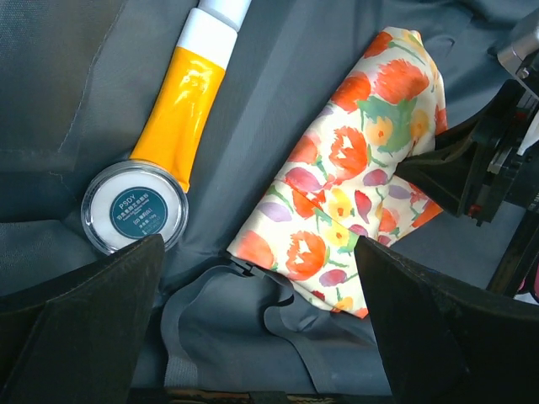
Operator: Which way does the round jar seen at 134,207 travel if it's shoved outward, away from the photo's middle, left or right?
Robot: left
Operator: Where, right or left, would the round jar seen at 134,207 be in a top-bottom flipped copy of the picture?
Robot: left
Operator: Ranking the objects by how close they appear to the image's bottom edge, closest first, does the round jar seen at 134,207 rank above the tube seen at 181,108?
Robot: yes
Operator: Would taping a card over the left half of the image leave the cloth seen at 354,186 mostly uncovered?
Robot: yes
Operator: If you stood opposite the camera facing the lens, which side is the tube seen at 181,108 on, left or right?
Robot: right
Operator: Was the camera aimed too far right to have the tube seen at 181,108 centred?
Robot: yes
